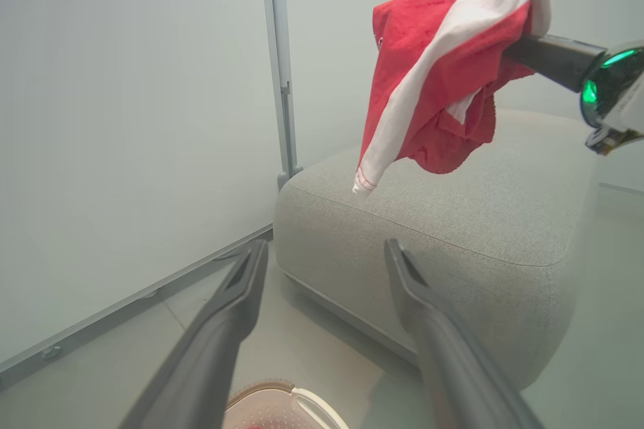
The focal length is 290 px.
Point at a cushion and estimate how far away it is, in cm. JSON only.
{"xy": [473, 209], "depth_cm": 42.9}
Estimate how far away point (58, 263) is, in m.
0.545
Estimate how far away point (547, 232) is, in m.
0.388
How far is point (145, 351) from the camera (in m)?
0.616
